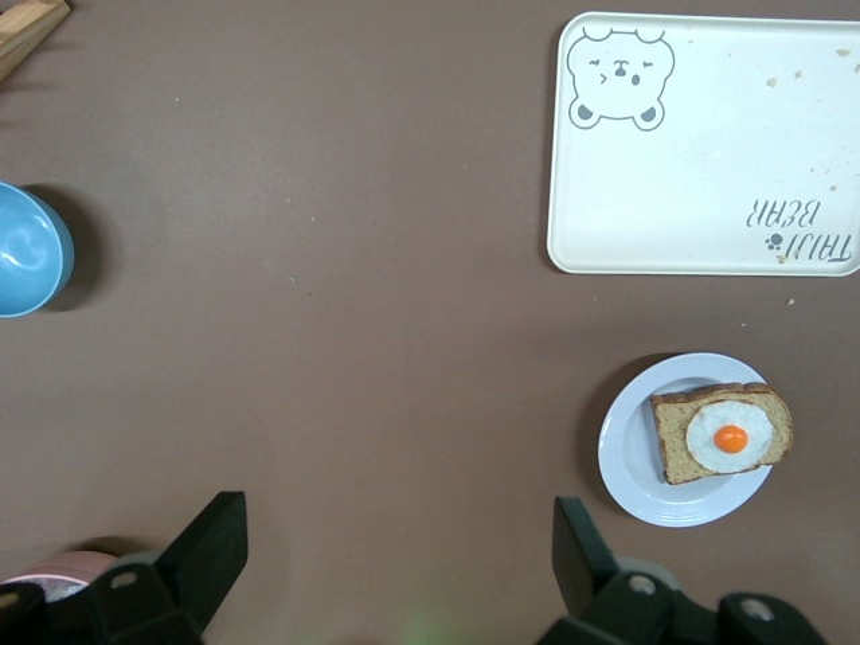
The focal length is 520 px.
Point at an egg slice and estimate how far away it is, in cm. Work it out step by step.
Position in the image: (730, 433)
Edges: (687, 436), (771, 436)
Apparent size = 771 − 687 = 84 px
Real size ≈ 9.5 cm
Depth = focal length × real size / apparent size = 520 × 9.5 / 84 = 58.8 cm
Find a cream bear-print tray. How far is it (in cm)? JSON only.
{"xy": [706, 144], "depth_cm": 56.8}
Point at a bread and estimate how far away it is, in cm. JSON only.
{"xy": [676, 410], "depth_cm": 58.3}
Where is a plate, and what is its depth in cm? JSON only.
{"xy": [628, 449], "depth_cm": 61.9}
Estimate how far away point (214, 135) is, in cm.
54.4
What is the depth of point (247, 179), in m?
0.56
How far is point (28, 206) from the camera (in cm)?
52.0
